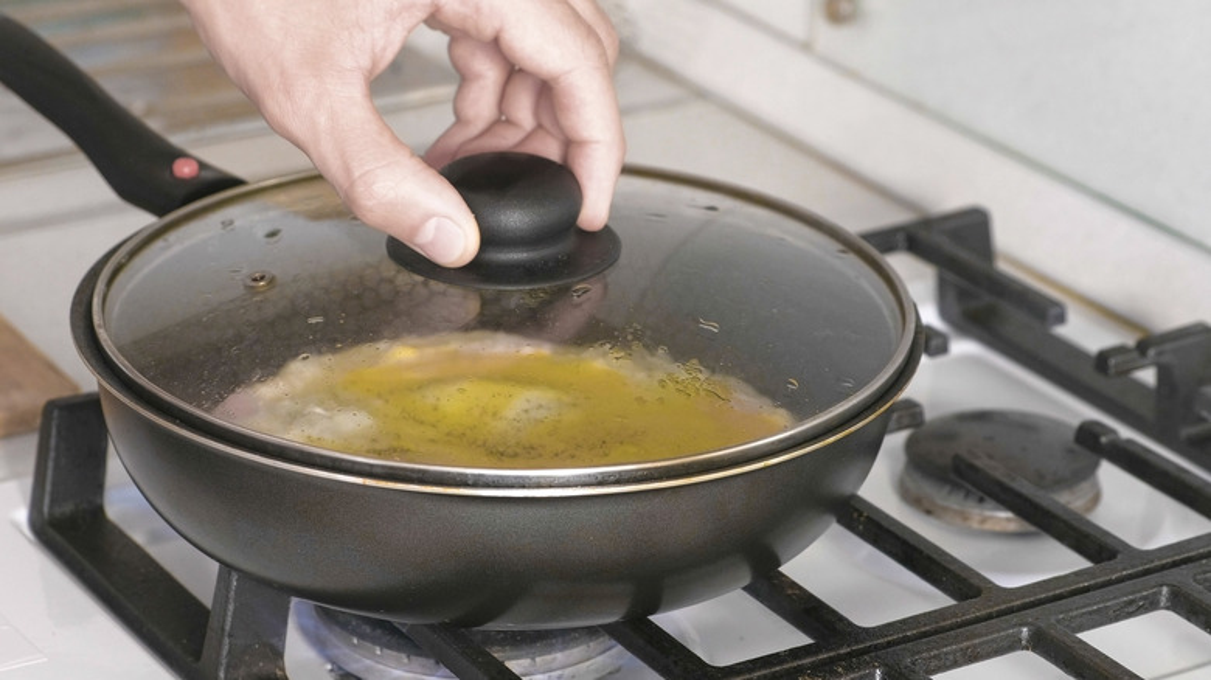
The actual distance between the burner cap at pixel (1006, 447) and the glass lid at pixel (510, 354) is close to 245 millimeters.
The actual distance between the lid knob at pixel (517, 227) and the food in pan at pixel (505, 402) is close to 68 millimeters.
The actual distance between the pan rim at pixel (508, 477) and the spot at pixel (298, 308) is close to 126 millimeters.
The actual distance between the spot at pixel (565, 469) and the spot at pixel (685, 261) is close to 149 millimeters.
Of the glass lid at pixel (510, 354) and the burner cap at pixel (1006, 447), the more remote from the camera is the burner cap.
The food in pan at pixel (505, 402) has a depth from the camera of 763 millimeters.
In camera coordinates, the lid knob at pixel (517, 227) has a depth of 807 millimeters.
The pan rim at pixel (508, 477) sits 717 millimeters from the camera.
